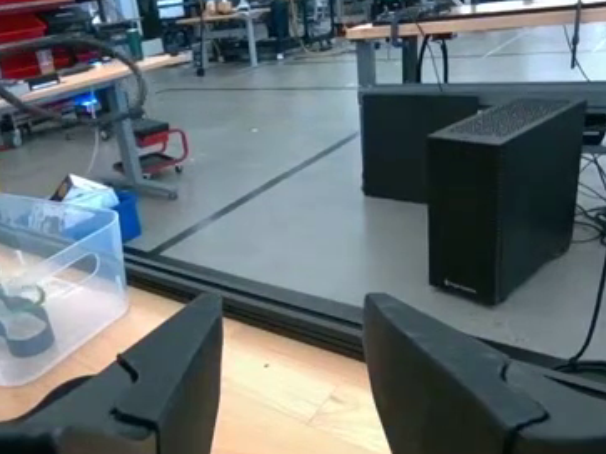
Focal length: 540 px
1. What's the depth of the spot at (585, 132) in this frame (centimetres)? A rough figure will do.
Its depth is about 207 cm.
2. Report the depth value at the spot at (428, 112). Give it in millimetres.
Maybe 2389 mm.
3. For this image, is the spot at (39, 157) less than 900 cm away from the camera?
yes
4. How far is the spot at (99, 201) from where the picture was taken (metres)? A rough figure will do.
About 2.43 m from the camera.
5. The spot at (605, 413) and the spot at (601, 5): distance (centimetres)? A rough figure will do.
About 210 cm.
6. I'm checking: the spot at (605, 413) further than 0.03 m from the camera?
yes
